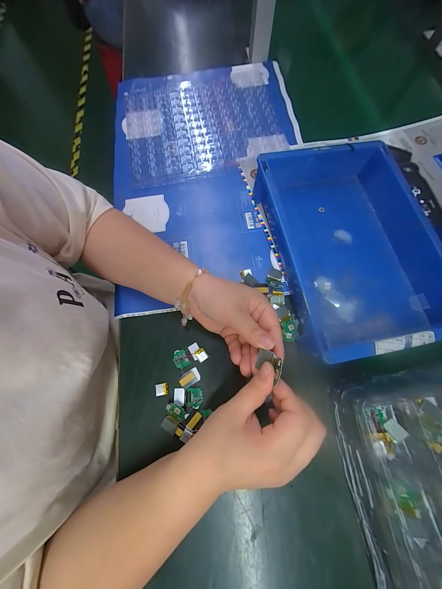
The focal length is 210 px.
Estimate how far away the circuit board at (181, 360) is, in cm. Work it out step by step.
Edges: (182, 349), (182, 370)
Actual size ≈ 2.9 cm
Size in the image = 370 - 349 = 21 px
Distance from the camera = focal length × actual size / size in the image = 210 × 2.9 / 21 = 29.0 cm
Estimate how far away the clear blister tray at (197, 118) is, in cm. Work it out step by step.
Edges: (126, 137), (287, 107)
Actual size ≈ 32.4 cm
Size in the image = √((287 - 126)² + (137 - 107)²) = 164 px
Distance from the camera = focal length × actual size / size in the image = 210 × 32.4 / 164 = 41.5 cm
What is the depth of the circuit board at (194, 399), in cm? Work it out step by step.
Edges: (194, 386), (194, 409)
Actual size ≈ 3.0 cm
Size in the image = 409 - 386 = 23 px
Distance from the camera = focal length × actual size / size in the image = 210 × 3.0 / 23 = 27.4 cm
